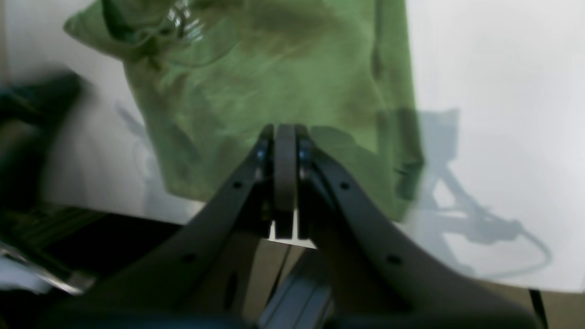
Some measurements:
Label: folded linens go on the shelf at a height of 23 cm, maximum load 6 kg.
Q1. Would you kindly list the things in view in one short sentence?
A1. I can see a piece of cloth, a white surface, a black gripper and a blurry dark shape on the left.

Q2. distance from camera to the spot at pixel (x=280, y=73) in inches?
A2. 8.1 inches

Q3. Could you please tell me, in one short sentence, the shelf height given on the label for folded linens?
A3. The label gives a shelf height of 23 cm.

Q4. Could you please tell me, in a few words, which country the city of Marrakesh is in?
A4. It is in Morocco

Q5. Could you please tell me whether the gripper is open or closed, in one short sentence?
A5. The gripper looks closed.

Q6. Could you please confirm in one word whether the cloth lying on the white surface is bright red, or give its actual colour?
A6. Green

